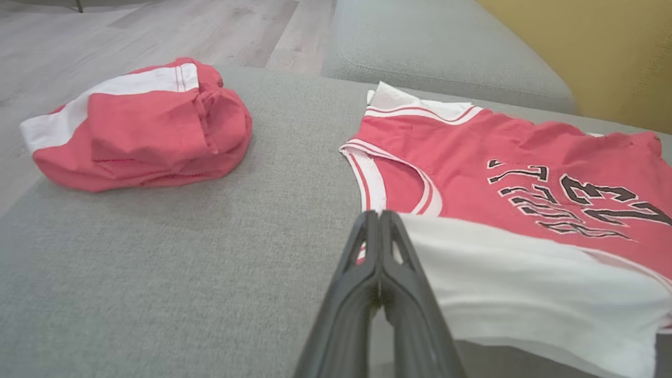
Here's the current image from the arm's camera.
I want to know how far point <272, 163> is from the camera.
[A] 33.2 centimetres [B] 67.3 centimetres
[A]
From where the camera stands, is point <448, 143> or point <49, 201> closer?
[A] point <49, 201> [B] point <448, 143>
[A]
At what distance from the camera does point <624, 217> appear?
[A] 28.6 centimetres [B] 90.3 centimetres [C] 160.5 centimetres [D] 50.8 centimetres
[A]
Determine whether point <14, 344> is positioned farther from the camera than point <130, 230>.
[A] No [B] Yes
[A]
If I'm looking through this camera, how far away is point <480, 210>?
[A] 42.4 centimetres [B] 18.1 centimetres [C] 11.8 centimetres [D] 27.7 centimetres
[D]
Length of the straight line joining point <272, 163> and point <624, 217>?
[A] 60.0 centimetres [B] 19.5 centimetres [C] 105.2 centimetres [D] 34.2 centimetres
[D]
